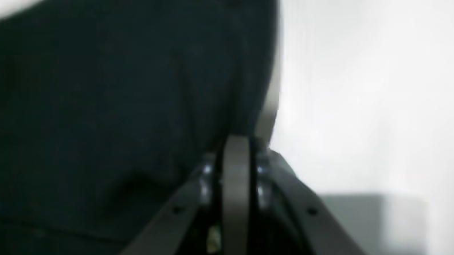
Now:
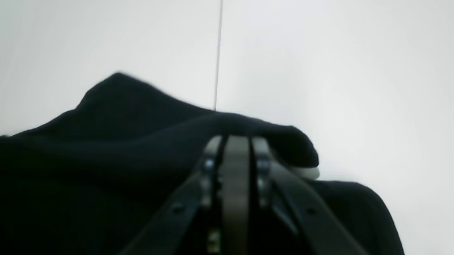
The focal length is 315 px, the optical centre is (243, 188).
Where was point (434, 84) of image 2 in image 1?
out of view
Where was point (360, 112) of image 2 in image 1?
[390, 202]
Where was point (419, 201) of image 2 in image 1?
out of view
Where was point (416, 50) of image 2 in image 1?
out of view
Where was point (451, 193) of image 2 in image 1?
out of view
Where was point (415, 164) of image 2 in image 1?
out of view
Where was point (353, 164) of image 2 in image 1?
out of view
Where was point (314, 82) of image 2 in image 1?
[317, 151]
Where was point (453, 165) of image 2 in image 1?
out of view
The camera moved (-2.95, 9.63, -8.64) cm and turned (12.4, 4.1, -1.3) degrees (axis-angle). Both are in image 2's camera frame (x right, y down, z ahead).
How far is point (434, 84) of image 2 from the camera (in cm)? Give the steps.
Match in image 1: out of view, so can't triangulate
Depth by eye: about 23.0 cm
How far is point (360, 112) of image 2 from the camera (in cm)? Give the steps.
Match in image 1: (390, 202)
Lens distortion: small
With the camera's turn undone = (390, 202) rotated by (-12.4, -4.1, 1.3) degrees = (367, 274)
Parallax in y = 274 - 112 = 162 px
Pixels from centre = 274 - 188 = 86 px
Depth = (focal length * move down - pixels from centre * move ahead) / parallax = (315 * 9.63 - 86 * (-8.64)) / 162 = (3033.45 - (-743.04)) / 162 = 3776.49 / 162 = 23.3 cm
